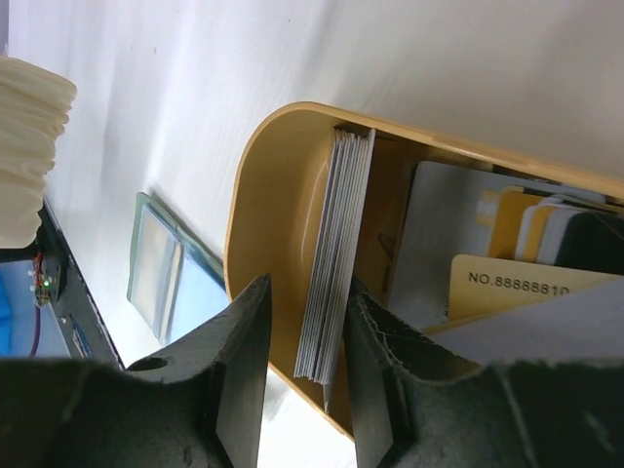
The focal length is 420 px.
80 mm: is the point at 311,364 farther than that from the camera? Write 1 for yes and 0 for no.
1
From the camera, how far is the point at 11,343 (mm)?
about 829 mm
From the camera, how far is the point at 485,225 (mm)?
about 130 mm
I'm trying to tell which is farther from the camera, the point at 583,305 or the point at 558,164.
the point at 558,164
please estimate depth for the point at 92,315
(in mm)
about 457 mm
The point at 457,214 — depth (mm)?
about 135 mm
